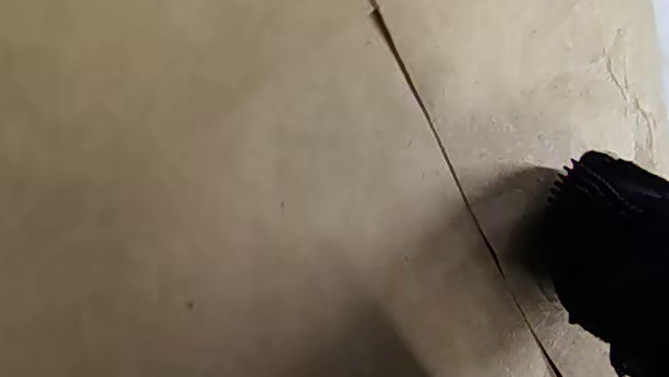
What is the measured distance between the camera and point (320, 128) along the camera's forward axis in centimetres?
9.1

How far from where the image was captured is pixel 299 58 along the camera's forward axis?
3.68 inches

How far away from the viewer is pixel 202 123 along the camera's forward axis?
0.085m

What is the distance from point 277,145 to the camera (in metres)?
0.088

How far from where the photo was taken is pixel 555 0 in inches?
4.85

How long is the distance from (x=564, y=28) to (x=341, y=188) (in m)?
0.063

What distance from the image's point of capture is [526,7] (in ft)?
0.389

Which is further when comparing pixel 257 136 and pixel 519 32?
pixel 519 32

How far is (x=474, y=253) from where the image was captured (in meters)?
0.095

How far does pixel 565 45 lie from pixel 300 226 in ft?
0.224

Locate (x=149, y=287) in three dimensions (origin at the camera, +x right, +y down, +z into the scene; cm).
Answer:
(-2.0, 1.1, 7.6)

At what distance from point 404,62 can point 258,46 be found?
0.074 feet

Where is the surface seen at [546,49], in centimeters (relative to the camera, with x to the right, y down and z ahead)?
(4.0, -2.6, 11.8)

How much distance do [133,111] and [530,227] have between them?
6.0 centimetres

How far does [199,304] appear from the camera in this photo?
78mm

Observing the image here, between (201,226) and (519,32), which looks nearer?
(201,226)

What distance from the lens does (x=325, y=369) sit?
8.2 cm

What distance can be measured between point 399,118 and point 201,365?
0.045 m

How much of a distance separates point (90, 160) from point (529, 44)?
0.251ft

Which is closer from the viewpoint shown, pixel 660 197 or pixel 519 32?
pixel 660 197

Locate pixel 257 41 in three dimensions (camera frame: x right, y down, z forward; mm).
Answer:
(-10, -20, 92)
